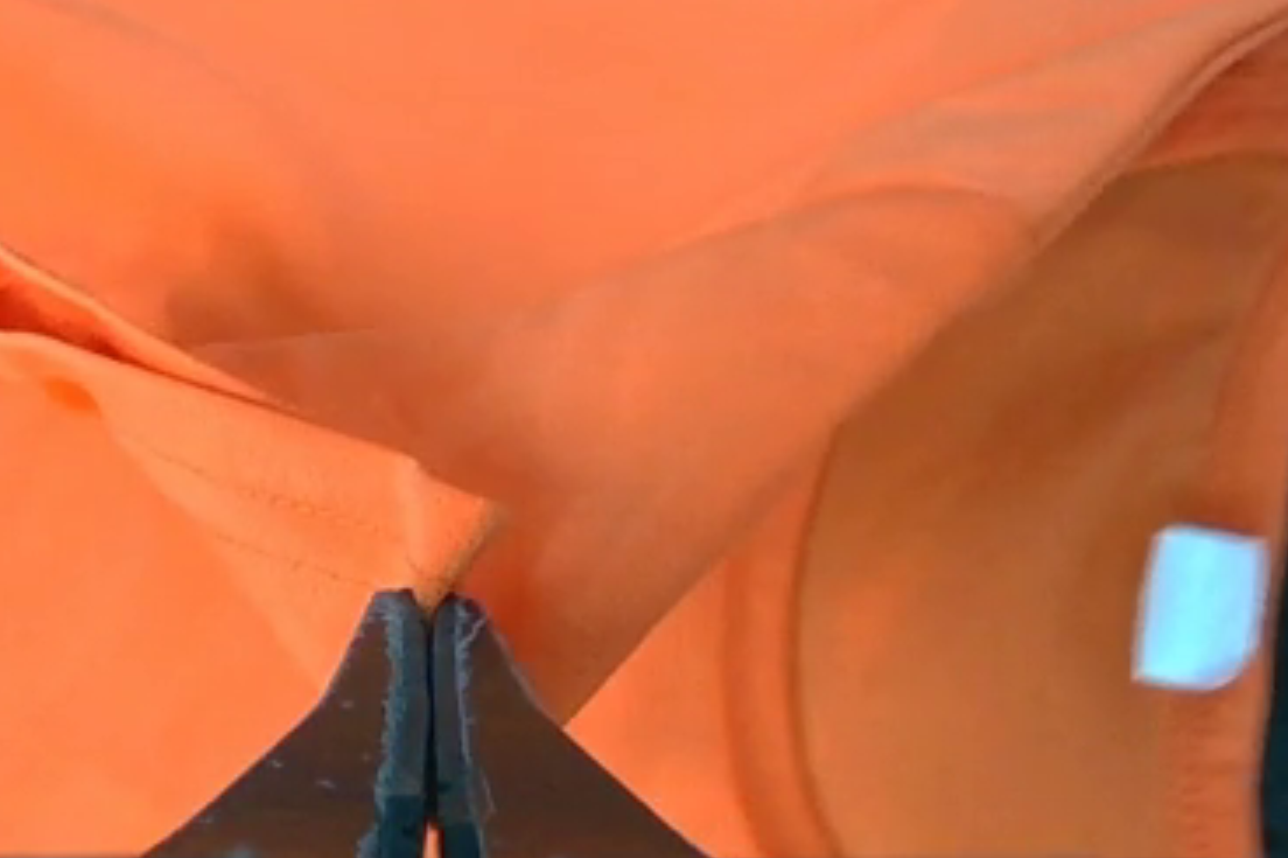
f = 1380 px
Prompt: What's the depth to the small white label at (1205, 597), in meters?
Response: Around 0.221 meters.

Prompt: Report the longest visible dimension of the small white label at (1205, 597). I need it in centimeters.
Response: It measures roughly 2.6 centimeters.

